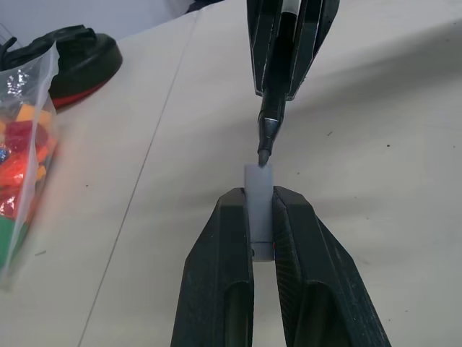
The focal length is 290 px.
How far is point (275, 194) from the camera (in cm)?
9.0
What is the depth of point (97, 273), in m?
0.216
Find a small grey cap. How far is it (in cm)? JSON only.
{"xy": [258, 184], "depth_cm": 9.2}
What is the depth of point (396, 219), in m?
0.162
